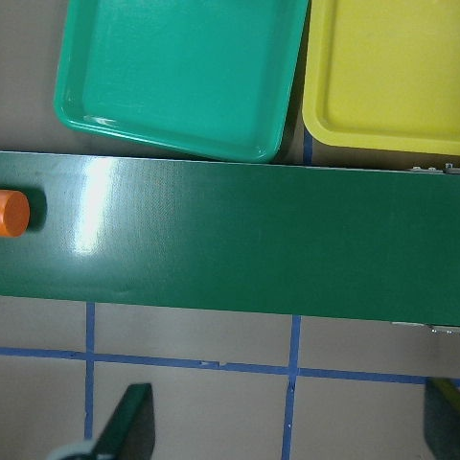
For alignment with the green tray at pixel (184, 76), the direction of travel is left.
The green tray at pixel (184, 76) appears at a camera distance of 50 cm.
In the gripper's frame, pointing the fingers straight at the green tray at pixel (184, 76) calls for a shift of 9 cm to the left and 19 cm up.
